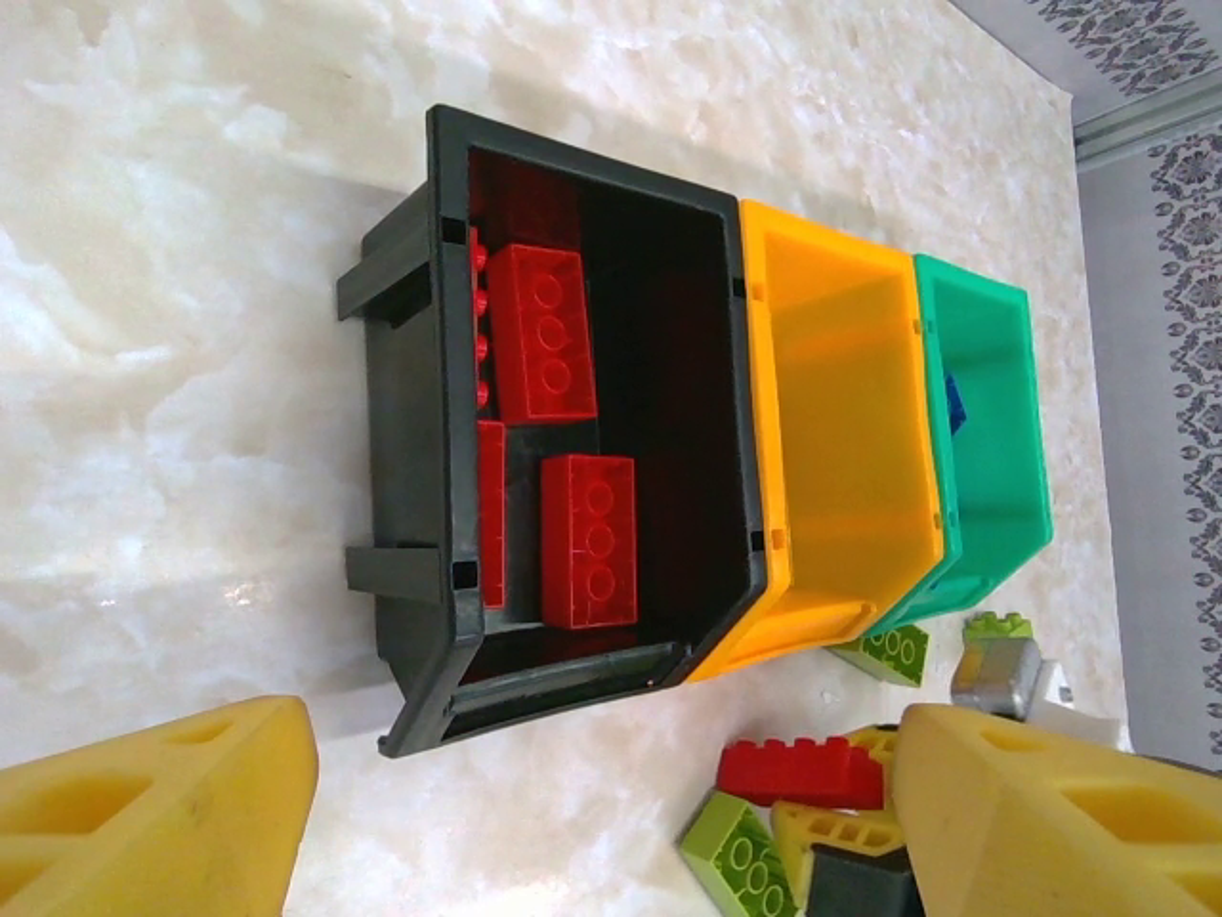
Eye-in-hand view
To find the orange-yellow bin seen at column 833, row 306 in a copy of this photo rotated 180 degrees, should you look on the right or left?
left

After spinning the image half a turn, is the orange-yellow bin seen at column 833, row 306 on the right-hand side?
no

